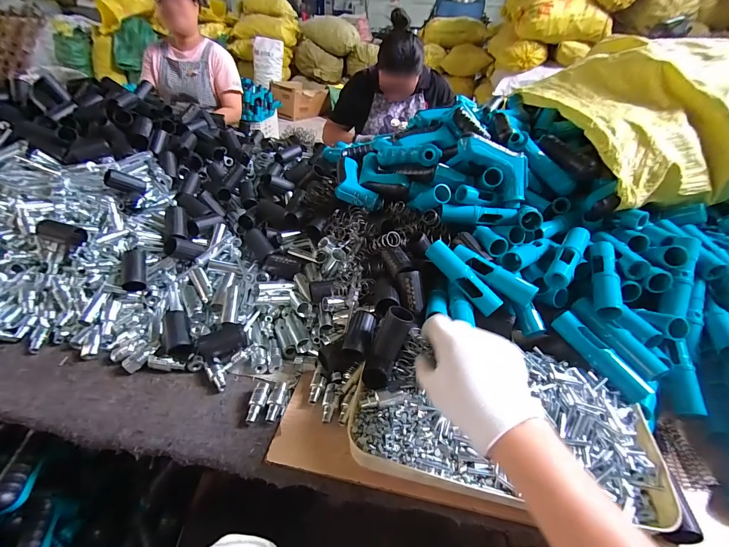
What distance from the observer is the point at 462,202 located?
0.544m

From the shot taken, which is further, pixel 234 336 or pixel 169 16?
pixel 169 16

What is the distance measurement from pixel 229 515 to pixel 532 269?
642mm

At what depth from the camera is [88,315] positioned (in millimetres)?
502

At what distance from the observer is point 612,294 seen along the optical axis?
42.8 centimetres

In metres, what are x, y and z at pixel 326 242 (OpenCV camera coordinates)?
(-0.064, -0.052, 0.564)

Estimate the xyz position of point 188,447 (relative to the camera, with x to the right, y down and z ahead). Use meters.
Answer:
(-0.207, 0.204, 0.393)

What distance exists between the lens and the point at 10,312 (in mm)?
504

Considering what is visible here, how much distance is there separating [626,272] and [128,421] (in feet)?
2.205

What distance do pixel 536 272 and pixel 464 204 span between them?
154mm

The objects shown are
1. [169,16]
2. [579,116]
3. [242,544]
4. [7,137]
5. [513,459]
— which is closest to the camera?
[242,544]

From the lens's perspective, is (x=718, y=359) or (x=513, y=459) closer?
(x=513, y=459)

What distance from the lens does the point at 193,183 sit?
718 millimetres

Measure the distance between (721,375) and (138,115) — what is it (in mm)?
1122

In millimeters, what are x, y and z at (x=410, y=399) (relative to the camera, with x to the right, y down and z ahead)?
(56, 152, 403)

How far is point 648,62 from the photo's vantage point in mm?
584

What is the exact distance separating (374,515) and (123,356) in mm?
567

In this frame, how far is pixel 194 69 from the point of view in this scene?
1612 millimetres

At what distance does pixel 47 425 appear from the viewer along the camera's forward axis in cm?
41.0

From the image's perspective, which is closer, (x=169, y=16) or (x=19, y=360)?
(x=19, y=360)

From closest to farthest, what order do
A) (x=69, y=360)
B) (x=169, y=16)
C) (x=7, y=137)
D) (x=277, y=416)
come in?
(x=277, y=416)
(x=69, y=360)
(x=7, y=137)
(x=169, y=16)

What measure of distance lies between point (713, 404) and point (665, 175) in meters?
0.329

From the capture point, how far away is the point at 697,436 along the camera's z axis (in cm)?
42.2
